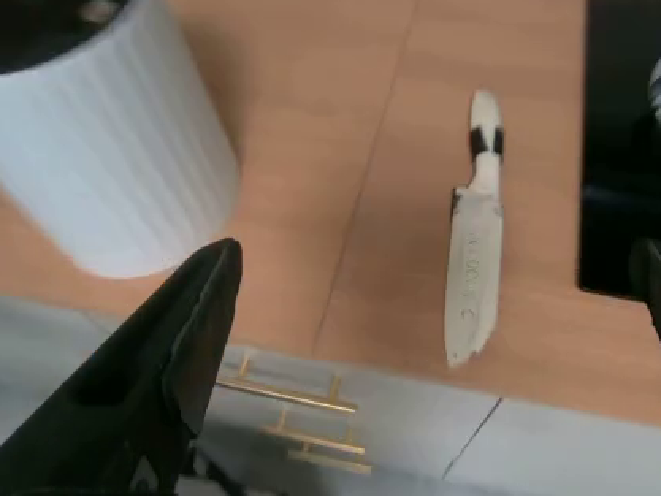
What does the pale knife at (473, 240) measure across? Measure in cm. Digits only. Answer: 4.4
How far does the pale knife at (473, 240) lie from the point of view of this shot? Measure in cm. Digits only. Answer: 42.9
